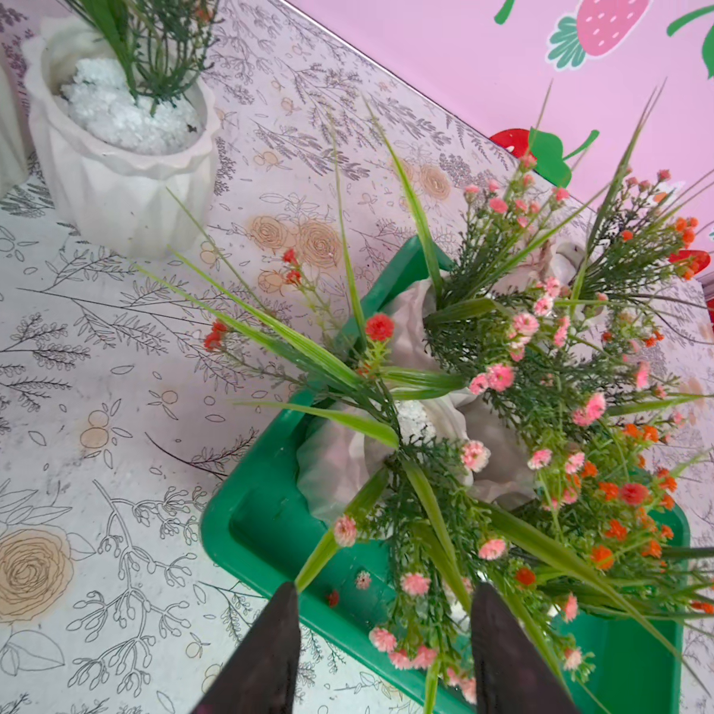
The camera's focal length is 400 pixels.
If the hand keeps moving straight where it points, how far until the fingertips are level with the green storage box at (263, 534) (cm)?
11.3
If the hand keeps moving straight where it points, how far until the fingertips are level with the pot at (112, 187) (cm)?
15.5
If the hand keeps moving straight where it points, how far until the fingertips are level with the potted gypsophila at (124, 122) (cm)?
18.4
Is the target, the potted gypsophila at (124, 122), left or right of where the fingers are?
left
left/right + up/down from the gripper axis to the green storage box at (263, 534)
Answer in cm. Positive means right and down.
(-7.7, 10.5)
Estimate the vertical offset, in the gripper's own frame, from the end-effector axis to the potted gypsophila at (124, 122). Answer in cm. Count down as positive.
-10.3
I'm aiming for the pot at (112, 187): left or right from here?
left
